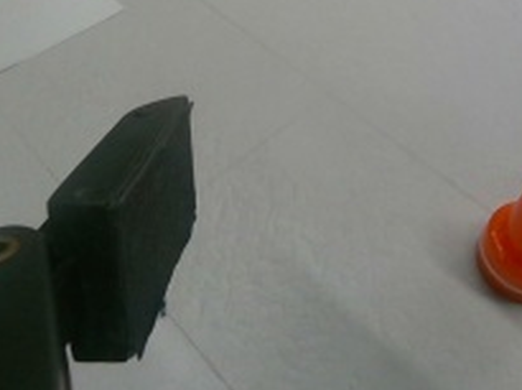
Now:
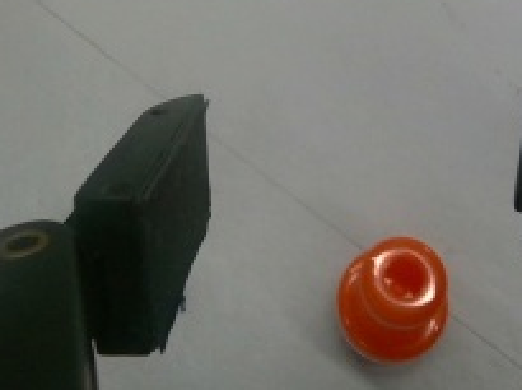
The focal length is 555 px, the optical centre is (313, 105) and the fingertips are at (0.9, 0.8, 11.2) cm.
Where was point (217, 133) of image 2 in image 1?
[364, 115]
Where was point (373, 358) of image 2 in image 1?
[516, 290]
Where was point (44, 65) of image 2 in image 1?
[216, 50]
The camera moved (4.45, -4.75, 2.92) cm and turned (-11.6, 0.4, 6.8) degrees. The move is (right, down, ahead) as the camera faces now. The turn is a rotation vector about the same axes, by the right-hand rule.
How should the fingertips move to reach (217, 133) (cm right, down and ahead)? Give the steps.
Match in image 1: (364, 115)
Lens distortion: small
Corrected for the turn = (364, 115) rotated by (11.6, -0.4, -6.8) degrees = (355, -4)
Parallax in x = 355 − 217 = 138 px
Pixels from centre = 355 − 313 = 42 px
Depth = (focal length × move right − pixels from centre × move ahead) ÷ parallax = (555 × 4.45 − 42 × 2.92) ÷ 138 = (2469.75 − 122.64) ÷ 138 = 2347.11 ÷ 138 = 17.0 cm
Right of the camera = (x − centre x) × depth ÷ focal length = (217 − 313) × 17.0 ÷ 555 = -2.9 cm
Down from the camera = (y − centre y) × depth ÷ focal length = (133 − 105) × 17.0 ÷ 555 = 0.9 cm
Offset = (right, down, depth) − fingertips = (-2.9, 0.9, 17.0) − (0.9, 0.8, 11.2) = (-3.8, 0.1, 5.8) cm
Would closing now pinch that exact spot? no
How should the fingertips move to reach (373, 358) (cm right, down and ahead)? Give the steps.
Match in image 1: (516, 290)
Lens distortion: small
Corrected for the turn = (516, 290) rotated by (11.6, -0.4, -6.8) degrees = (517, 148)
Parallax in y = 148 − 358 = -210 px
Pixels from centre = 148 − 105 = 43 px
Depth = (focal length × move down − pixels from centre × move ahead) ÷ parallax = (555 × (-4.75) − 43 × 2.92) ÷ (-210) = (-2636.25 − 125.56) ÷ (-210) = -2761.81 ÷ (-210) = 13.2 cm
Right of the camera = (x − centre x) × depth ÷ focal length = (373 − 313) × 13.2 ÷ 555 = 1.4 cm
Down from the camera = (y − centre y) × depth ÷ focal length = (358 − 105) × 13.2 ÷ 555 = 6.0 cm
Offset = (right, down, depth) − fingertips = (1.4, 6.0, 13.2) − (0.9, 0.8, 11.2) = (0.5, 5.2, 2.0) cm
Would closing now pinch that exact spot? no
